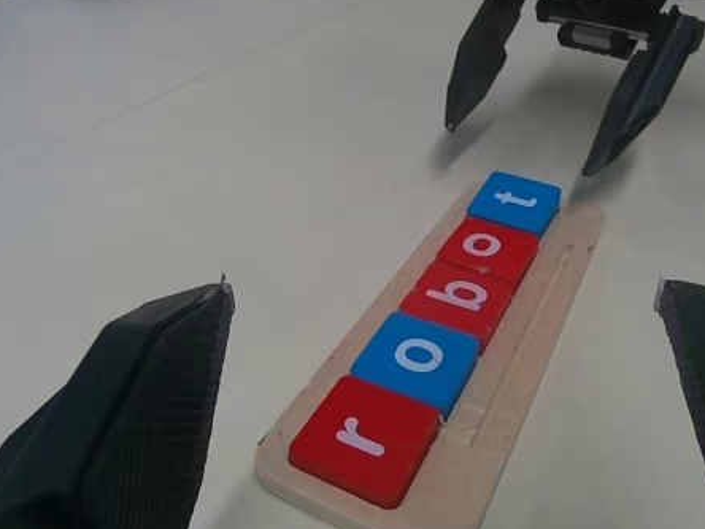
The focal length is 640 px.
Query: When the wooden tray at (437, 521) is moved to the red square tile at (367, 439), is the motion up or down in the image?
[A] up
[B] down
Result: [A] up
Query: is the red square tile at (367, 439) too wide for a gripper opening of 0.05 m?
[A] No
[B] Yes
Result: [A] No
